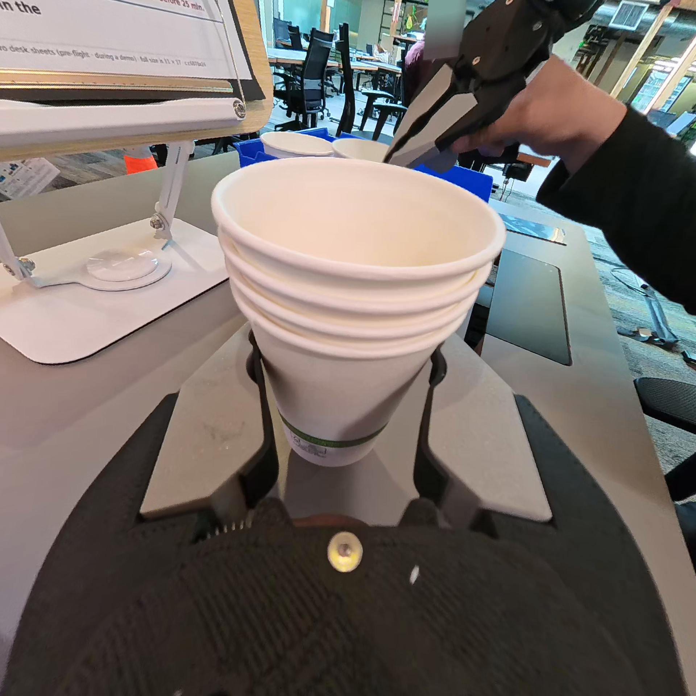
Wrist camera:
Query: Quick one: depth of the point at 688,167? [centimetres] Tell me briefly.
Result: The depth of the point at 688,167 is 26.8cm.
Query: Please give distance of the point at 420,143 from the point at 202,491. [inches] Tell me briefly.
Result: The point at 202,491 lies at a distance from the point at 420,143 of about 12.5in.
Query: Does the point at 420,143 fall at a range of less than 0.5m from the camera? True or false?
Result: True
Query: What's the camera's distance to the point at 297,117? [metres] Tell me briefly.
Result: From the viewpoint of this photo, the point at 297,117 is 3.544m away.
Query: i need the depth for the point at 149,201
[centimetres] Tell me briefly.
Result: The estimated depth of the point at 149,201 from the camera is 42.4cm.
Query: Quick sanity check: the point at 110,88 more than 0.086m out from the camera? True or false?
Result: True
